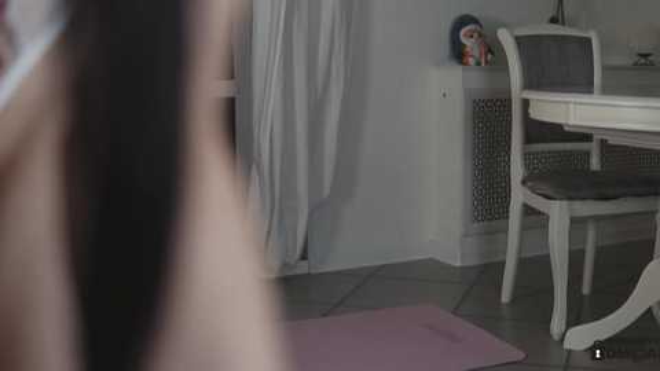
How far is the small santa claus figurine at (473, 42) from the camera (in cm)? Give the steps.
Edge pixels: (470, 14), (470, 66)
Physical size ≈ 19.5 cm
Size in pixels = 66 - 14 = 52 px
Focal length ≈ 830 px
Depth = focal length · physical size / size in pixels = 830 · 19.5 / 52 = 311.2 cm
